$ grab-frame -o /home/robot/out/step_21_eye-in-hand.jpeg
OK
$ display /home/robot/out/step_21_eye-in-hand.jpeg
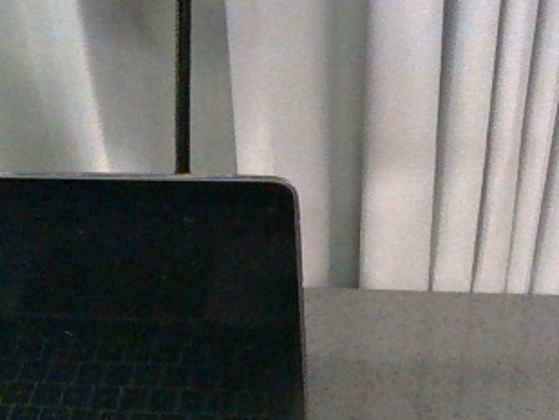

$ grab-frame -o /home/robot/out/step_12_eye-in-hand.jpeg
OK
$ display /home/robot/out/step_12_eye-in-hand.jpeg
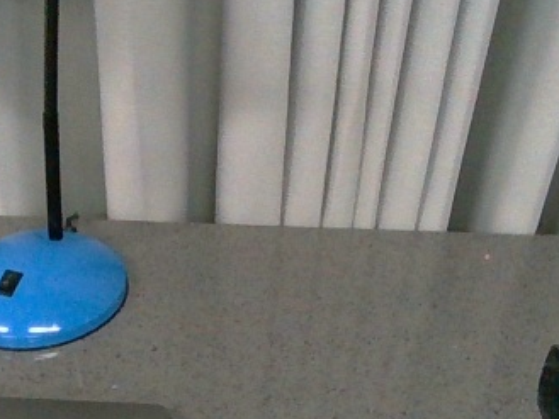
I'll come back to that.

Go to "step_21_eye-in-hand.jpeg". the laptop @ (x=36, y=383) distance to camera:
38 cm
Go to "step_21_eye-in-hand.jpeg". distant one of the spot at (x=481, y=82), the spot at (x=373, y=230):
The spot at (x=373, y=230)
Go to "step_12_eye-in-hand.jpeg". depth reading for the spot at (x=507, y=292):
57 cm
